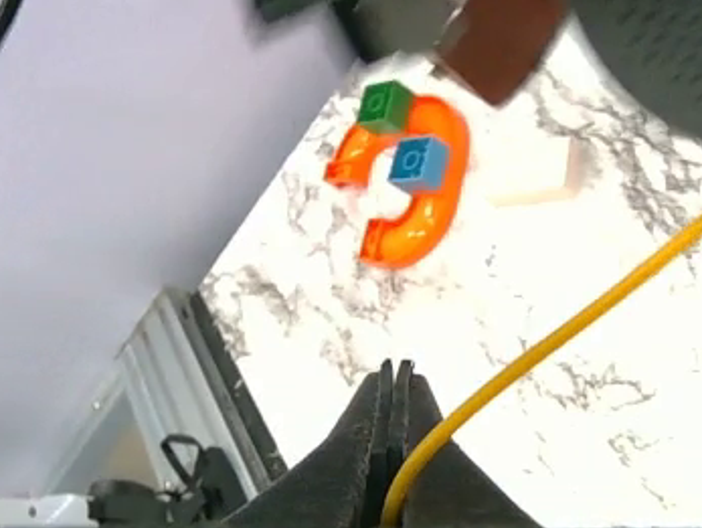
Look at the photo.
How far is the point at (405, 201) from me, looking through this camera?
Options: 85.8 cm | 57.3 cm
57.3 cm
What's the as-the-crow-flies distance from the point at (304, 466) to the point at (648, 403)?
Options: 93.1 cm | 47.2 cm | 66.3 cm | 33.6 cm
33.6 cm
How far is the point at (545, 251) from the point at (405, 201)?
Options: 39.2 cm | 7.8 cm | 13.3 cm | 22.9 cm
13.3 cm
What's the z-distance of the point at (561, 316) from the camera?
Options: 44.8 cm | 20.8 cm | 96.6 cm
44.8 cm
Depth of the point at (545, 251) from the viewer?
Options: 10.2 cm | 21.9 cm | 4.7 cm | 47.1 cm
47.1 cm
